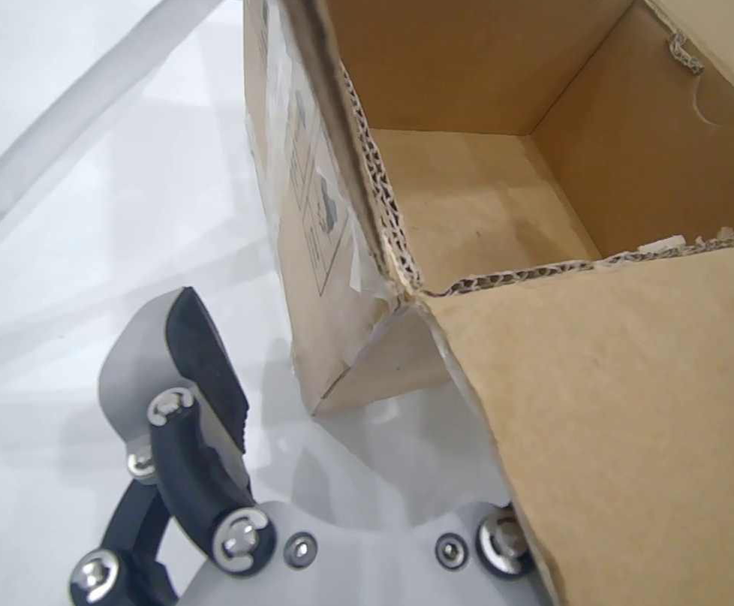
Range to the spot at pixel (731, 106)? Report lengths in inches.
8.9 inches
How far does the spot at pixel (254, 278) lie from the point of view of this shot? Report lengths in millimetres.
242 millimetres
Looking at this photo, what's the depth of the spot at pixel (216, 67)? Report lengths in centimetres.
31.3 centimetres
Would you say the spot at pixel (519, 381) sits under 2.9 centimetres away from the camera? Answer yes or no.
no
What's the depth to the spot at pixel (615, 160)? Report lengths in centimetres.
31.0 centimetres
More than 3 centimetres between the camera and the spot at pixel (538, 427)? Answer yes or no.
yes
